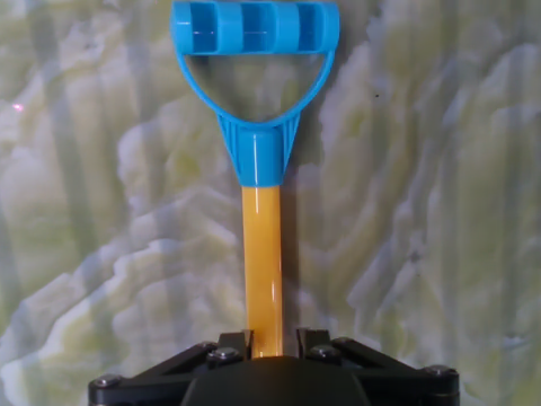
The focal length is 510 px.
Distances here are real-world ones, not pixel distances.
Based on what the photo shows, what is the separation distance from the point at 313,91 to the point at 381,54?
0.044 meters

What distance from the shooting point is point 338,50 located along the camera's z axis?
25.7 cm

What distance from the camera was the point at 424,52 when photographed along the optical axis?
0.265 metres

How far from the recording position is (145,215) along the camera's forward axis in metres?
0.263

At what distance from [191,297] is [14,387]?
0.103m

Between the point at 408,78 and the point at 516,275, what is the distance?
143 mm

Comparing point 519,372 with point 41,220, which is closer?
point 41,220

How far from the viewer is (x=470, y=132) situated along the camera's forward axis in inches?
11.09

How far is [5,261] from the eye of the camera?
0.843ft

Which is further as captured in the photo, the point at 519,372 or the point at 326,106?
the point at 519,372

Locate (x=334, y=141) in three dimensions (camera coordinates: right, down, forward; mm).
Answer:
(34, -33, 270)

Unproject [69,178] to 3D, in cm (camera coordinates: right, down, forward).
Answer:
(-9.8, -1.2, 25.2)

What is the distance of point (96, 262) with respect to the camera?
0.265 metres

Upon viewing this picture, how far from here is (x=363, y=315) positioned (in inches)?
11.85

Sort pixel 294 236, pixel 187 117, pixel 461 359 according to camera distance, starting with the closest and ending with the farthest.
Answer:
pixel 187 117, pixel 294 236, pixel 461 359

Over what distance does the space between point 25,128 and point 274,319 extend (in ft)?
0.486

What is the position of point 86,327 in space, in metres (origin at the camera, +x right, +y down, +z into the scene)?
(-0.097, 0.066, 0.273)

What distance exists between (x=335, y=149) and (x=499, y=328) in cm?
16.1

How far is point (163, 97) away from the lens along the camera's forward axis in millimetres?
249

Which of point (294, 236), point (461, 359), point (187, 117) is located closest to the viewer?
point (187, 117)

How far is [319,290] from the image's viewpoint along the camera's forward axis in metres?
0.292

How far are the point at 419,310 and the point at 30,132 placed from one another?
0.234 metres
